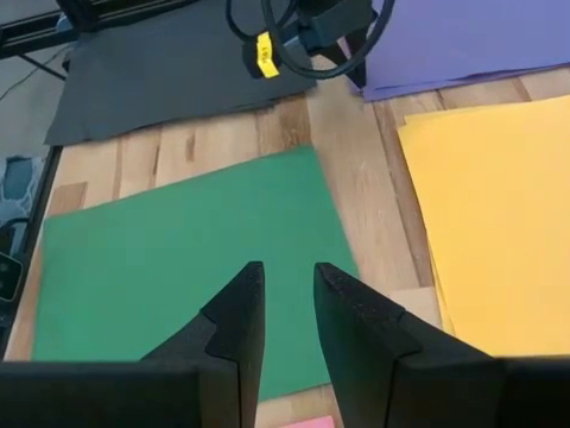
> From where the camera is, is the point at (x=143, y=144) the more distant one compared to the point at (x=538, y=348)?
Options: No | Yes
Yes
> Say which is more distant from the camera: the point at (x=253, y=82) or the point at (x=245, y=226).
Options: the point at (x=245, y=226) | the point at (x=253, y=82)
the point at (x=253, y=82)
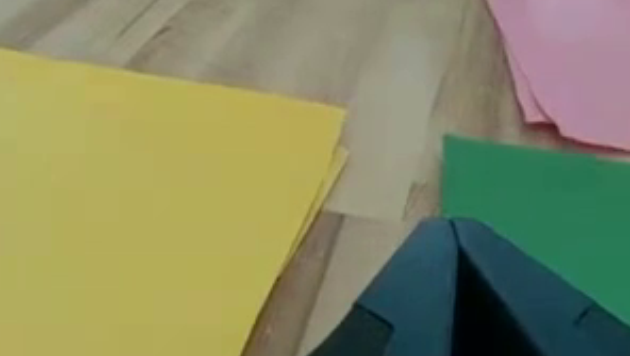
> From where the camera is, is the point at (x=128, y=58) the more distant one compared to the point at (x=614, y=197)?
Options: No | Yes
Yes
> Say which is more distant from the camera: the point at (x=567, y=248) or the point at (x=218, y=150).
Options: the point at (x=567, y=248) | the point at (x=218, y=150)
the point at (x=218, y=150)
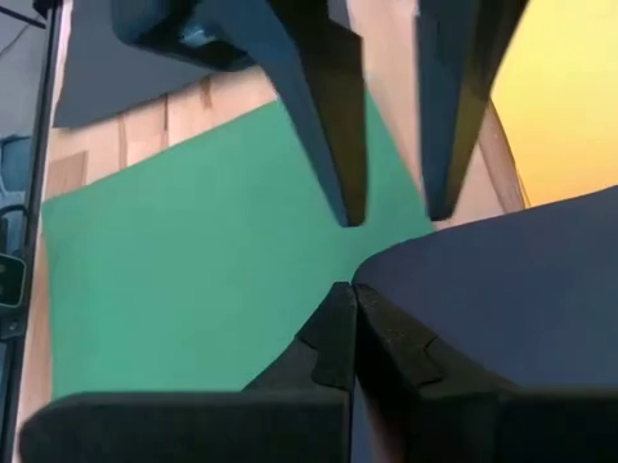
> From where the camera is, is the point at (x=346, y=212) the more distant one compared to the point at (x=262, y=225)?
Options: Yes | No
No
> Say which is more distant from the camera: the point at (x=12, y=45) or the point at (x=524, y=135).
Options: the point at (x=524, y=135) | the point at (x=12, y=45)
the point at (x=12, y=45)
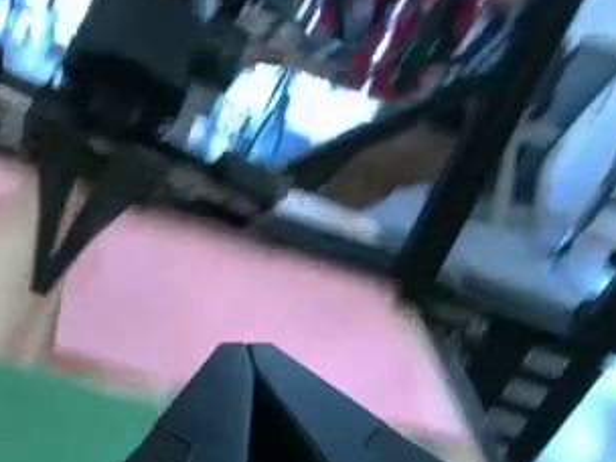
> From where the camera is, is the point at (x=535, y=379) the more distant one compared to the point at (x=463, y=412)?
Options: No | Yes
Yes
